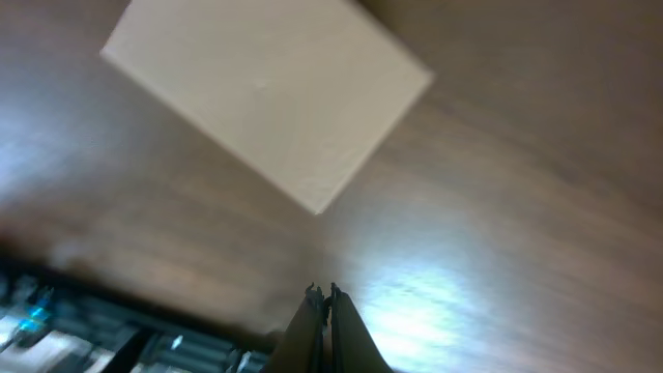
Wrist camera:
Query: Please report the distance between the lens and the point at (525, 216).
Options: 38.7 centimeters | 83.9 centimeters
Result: 38.7 centimeters
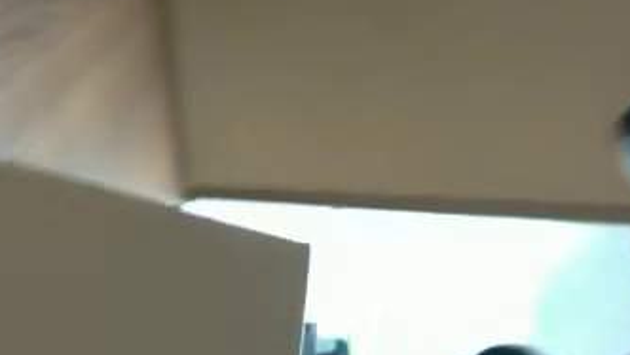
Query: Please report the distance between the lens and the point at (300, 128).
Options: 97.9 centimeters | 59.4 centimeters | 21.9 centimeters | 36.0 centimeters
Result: 97.9 centimeters
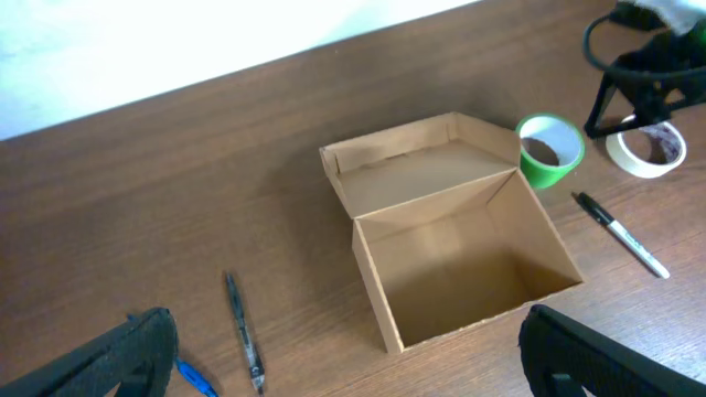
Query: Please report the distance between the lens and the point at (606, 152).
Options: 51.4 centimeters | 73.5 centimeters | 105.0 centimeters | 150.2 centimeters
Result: 51.4 centimeters
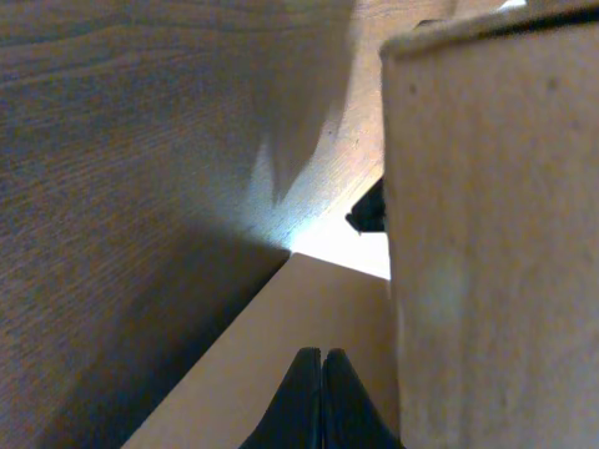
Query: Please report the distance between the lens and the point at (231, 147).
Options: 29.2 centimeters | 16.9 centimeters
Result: 16.9 centimeters
